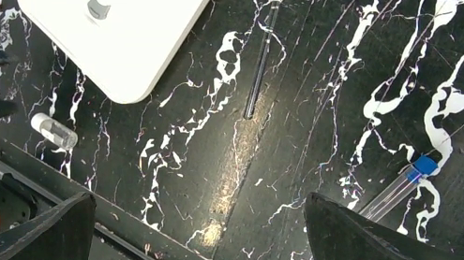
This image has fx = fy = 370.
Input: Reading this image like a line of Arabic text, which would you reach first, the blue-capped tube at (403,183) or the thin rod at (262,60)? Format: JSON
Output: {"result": "the blue-capped tube"}
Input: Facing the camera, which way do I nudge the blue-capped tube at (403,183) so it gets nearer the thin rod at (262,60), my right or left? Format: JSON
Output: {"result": "right"}
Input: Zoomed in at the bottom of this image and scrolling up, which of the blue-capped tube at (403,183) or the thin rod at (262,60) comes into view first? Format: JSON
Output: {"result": "the blue-capped tube"}
